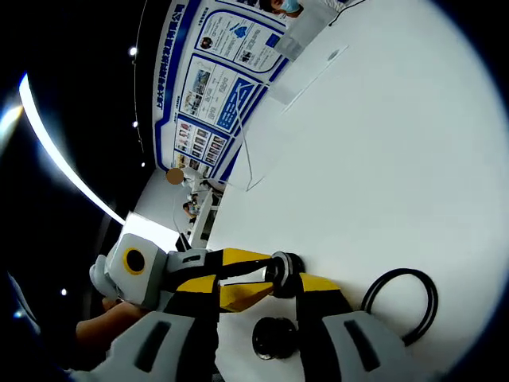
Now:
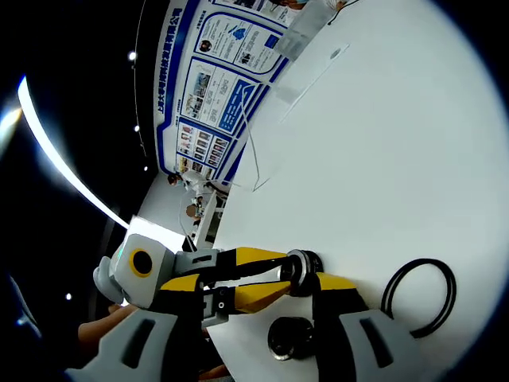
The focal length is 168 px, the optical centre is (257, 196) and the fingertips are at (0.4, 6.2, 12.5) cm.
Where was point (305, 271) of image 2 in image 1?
[287, 272]
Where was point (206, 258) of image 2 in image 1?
[195, 258]
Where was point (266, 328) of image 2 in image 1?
[250, 327]
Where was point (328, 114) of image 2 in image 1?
[321, 116]
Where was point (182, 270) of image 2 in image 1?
[173, 269]
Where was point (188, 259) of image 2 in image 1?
[179, 259]
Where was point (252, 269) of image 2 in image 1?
[238, 269]
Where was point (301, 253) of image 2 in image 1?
[284, 255]
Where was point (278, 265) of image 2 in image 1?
[263, 266]
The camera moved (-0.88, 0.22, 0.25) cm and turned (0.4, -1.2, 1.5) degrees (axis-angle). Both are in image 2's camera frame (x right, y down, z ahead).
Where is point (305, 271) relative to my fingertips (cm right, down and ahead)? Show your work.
In image 1: (287, 272)
Lens distortion: too large to triangulate
Depth ≈ 12.0 cm
Right of the camera ≈ 3.8 cm
Down from the camera ≈ 5.9 cm
From the fingertips = (right, down, depth) - fingertips = (3.8, 5.9, 12.0) - (0.4, 6.2, 12.5) = (3.4, -0.3, -0.5) cm
Between the fingers? maybe
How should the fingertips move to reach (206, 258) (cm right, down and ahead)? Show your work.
In image 1: (195, 258)
Lens distortion: small
Without the rotation = (195, 258) rotated by (-0.4, 1.2, -1.5) degrees = (200, 260)
Shift in x = 200 - 206 = -6 px, too small to triangulate
Depth ≈ 16.6 cm
Right of the camera ≈ -5.5 cm
Down from the camera ≈ 6.6 cm
From the fingertips = (right, down, depth) - fingertips = (-5.5, 6.6, 16.6) - (0.4, 6.2, 12.5) = (-5.9, 0.4, 4.1) cm
Between the fingers? no
